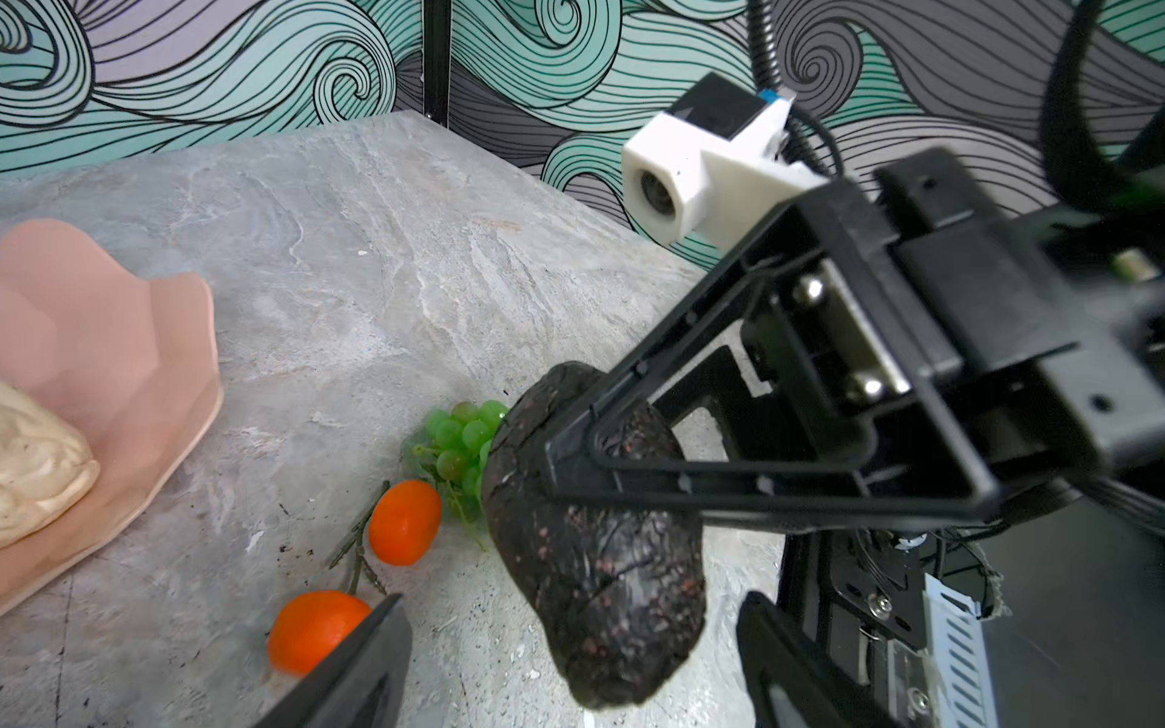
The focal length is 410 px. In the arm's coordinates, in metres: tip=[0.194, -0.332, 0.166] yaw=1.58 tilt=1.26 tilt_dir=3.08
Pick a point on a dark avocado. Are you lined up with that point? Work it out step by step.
Dark avocado: pixel (599, 554)
Where the gripper would land, going straight down: (570, 611)
Error right in the image ~ 0.002 m
Error up in the image ~ 0.006 m
Image right, in the arm's axes = (cos(yaw), sin(yaw)) = (cos(1.58), sin(1.58)) = (-0.009, 1.000)
Image up, in the arm's axes = (-sin(yaw), cos(yaw)) = (-1.000, -0.009)
Move = error right * image right + error up * image up = 0.002 * (-0.009, 1.000) + 0.006 * (-1.000, -0.009) = (-0.006, 0.002) m
Target = tip + move = (0.194, -0.332) + (-0.006, 0.002) = (0.188, -0.330) m
Length of the move = sqrt((-0.006)**2 + 0.002**2) = 0.006 m
Lined up (within 0.02 m)? 0.006 < 0.02, so yes
